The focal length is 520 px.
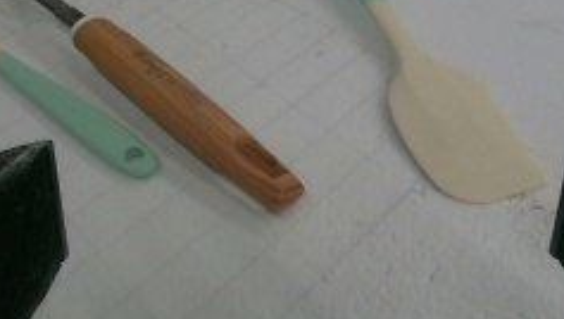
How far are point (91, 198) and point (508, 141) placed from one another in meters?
0.16

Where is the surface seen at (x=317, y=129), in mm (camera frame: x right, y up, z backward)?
(14, 12, -205)

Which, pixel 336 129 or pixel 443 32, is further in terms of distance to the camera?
pixel 443 32

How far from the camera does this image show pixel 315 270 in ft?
0.55

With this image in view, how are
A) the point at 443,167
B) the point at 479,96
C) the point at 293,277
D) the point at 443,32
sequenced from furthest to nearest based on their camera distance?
1. the point at 443,32
2. the point at 479,96
3. the point at 443,167
4. the point at 293,277

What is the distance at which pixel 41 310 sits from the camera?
0.529 feet

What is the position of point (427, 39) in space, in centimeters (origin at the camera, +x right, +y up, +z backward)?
(6.6, 5.5, -23.7)

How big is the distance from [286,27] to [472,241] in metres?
0.13

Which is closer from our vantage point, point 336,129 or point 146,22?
point 336,129

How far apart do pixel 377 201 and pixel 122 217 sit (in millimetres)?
90

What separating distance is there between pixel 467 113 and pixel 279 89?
76 millimetres

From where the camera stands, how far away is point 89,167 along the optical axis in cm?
19.6

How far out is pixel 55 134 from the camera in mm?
207

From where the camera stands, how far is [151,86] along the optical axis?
0.20 m

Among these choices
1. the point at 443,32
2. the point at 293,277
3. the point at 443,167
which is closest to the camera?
the point at 293,277

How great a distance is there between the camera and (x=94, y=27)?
0.694 feet

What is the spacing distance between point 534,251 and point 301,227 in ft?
0.25

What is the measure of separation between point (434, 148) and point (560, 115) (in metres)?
0.05

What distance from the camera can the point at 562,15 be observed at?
0.804 feet

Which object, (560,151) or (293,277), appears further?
(560,151)

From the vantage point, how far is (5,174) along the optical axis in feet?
0.24

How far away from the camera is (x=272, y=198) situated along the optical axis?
175 mm

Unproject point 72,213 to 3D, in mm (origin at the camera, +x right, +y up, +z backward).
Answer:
(-76, -19, -183)
